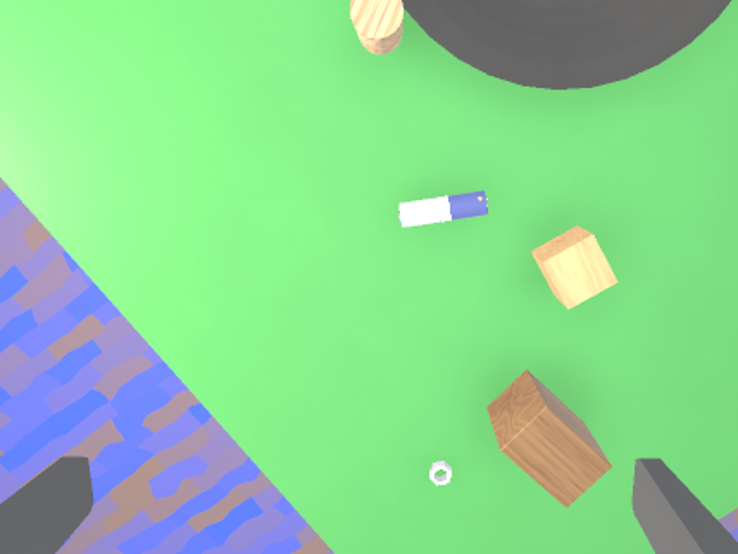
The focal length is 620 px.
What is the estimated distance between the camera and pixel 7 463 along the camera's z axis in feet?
4.727

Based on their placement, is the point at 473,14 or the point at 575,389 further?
the point at 575,389

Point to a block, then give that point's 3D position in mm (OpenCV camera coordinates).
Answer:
[547, 439], at (99, 90, 338)

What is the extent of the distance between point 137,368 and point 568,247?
1217 millimetres

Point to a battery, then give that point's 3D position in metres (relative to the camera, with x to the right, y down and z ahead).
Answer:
(444, 209), at (0.043, -0.038, 0.352)

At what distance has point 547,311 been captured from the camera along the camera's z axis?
1.239 ft

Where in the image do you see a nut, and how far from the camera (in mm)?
(440, 478), 404 mm

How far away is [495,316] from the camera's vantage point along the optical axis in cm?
38.0

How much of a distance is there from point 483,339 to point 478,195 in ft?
0.299

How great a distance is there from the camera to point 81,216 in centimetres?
37.7

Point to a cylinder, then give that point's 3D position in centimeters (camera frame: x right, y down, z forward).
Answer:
(378, 16), at (0.5, -11.7, 28.1)

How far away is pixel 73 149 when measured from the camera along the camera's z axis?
0.368 m

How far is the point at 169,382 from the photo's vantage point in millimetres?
1379

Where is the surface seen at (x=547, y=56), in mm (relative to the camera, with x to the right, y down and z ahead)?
(96, -118, 328)

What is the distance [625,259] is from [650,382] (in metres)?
0.083

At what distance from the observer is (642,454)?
398 millimetres

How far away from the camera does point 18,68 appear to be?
359mm

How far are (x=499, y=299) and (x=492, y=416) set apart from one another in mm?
72

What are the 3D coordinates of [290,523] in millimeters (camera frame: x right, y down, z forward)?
(-176, 564, 1450)
